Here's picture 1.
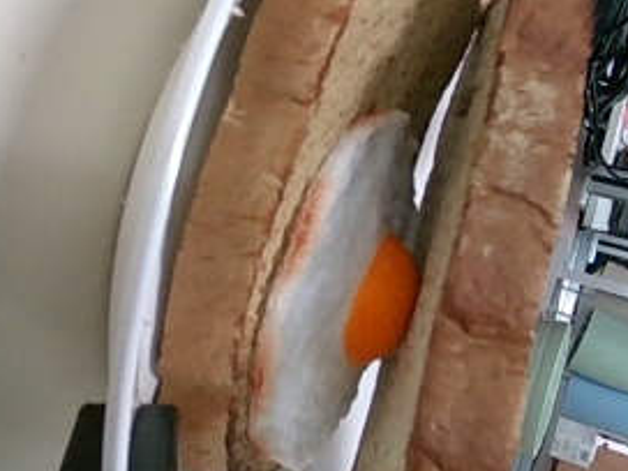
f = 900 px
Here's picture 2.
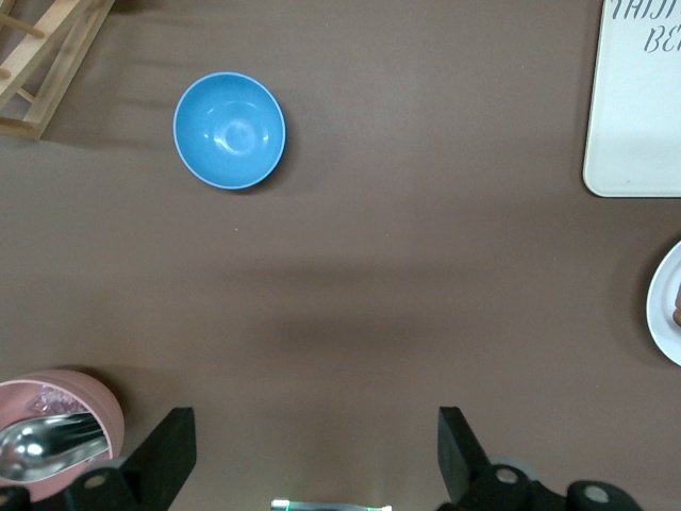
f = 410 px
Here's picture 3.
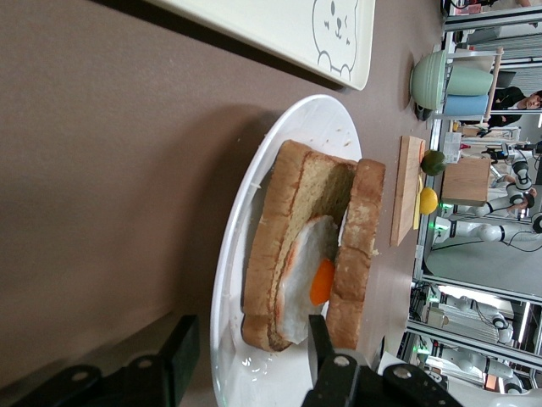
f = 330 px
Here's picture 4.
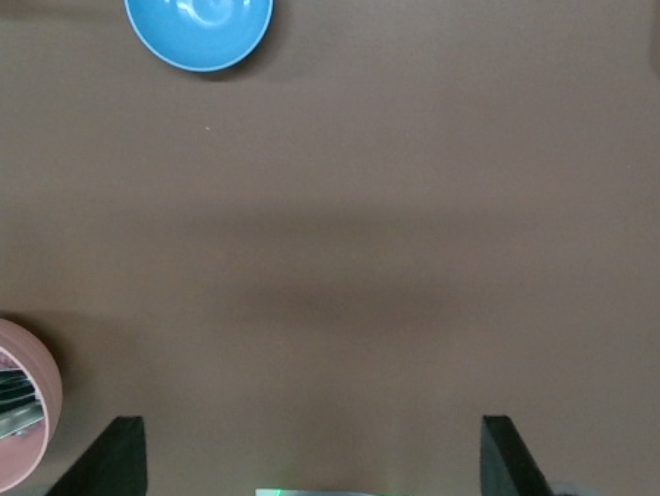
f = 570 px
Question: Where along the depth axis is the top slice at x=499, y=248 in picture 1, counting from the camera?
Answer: Around 18.7cm

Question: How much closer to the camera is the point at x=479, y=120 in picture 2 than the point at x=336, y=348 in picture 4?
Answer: 12.4cm

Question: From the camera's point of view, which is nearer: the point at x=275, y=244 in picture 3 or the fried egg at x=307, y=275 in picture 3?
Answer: The point at x=275, y=244 in picture 3

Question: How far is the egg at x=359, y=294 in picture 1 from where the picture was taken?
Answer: Around 21.5cm

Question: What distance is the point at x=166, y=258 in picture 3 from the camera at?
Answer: Around 15.1cm

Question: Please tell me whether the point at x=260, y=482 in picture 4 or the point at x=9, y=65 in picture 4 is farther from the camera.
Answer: The point at x=260, y=482 in picture 4

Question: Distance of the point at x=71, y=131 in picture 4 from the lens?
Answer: Around 58.9cm

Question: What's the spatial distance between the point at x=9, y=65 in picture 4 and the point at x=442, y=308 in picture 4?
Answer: Around 51.8cm

